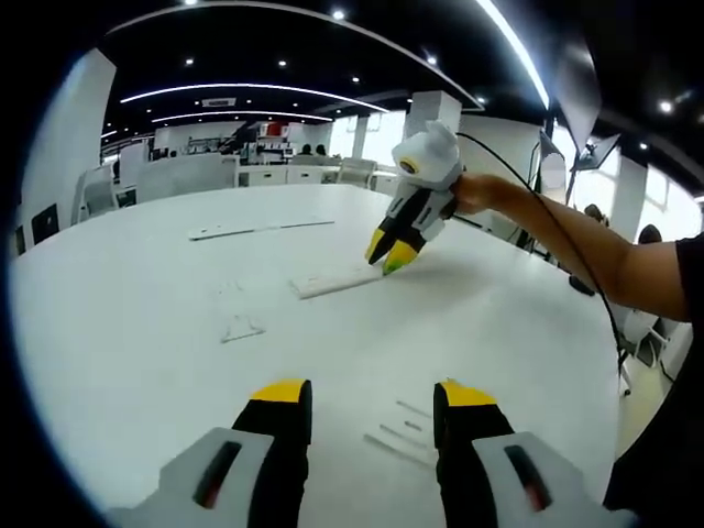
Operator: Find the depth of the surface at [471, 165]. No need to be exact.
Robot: 422 centimetres
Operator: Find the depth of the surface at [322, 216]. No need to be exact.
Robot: 52 centimetres
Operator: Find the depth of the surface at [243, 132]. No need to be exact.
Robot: 418 centimetres
